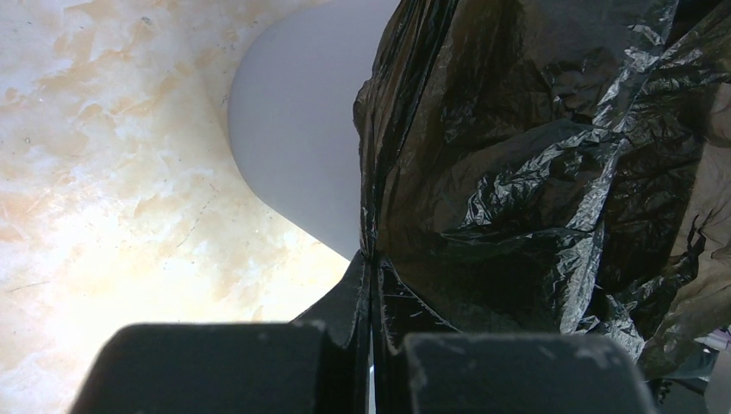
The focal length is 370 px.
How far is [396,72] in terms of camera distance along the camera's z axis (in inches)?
5.34

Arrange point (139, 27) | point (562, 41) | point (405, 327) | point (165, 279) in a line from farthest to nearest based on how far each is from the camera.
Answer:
point (165, 279) → point (139, 27) → point (562, 41) → point (405, 327)

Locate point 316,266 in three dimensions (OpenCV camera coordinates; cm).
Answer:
(-5.9, 6.4, 40.0)

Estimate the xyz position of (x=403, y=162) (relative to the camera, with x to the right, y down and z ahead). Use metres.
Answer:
(0.012, -0.016, 0.138)

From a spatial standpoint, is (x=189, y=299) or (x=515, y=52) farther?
(x=189, y=299)

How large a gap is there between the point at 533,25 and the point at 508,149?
4.3 centimetres

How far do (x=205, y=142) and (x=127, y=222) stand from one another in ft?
0.262

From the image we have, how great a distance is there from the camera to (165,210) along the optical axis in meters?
0.279

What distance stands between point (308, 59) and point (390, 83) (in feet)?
0.430

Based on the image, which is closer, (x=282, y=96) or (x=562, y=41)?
(x=562, y=41)

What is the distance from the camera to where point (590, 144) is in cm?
12.3

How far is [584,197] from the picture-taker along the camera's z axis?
0.419 ft

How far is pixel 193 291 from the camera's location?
12.21 inches

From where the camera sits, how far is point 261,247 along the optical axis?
346 millimetres

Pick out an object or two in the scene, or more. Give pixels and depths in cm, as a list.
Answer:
- bin [297,129]: 24.8 cm

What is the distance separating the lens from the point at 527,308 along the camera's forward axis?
13.9 cm

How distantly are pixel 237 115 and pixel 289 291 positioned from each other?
18.6cm

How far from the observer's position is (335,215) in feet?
0.810
